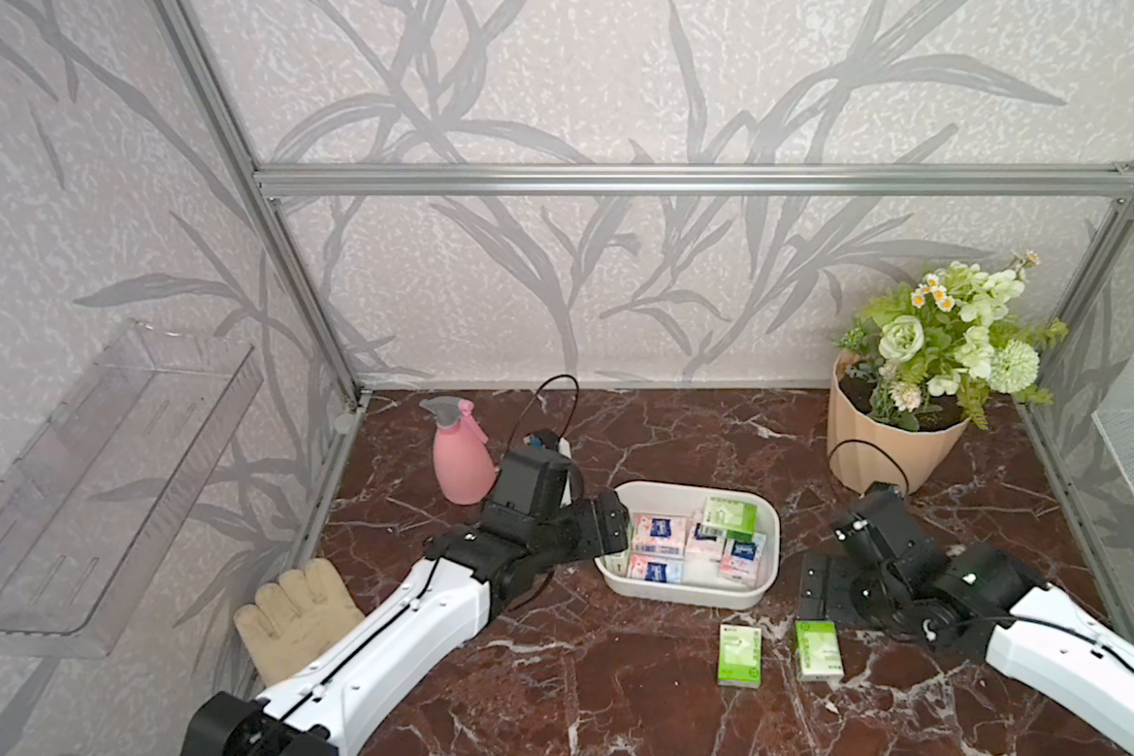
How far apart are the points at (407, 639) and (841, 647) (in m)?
0.580
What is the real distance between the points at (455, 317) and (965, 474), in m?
0.851
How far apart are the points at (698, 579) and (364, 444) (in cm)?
59.0
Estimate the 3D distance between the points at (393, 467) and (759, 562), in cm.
58.7
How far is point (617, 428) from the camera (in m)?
1.175
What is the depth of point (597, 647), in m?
0.933
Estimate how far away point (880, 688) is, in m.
0.897
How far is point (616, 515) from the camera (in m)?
0.777
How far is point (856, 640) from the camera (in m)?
0.940
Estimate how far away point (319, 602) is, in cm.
96.4
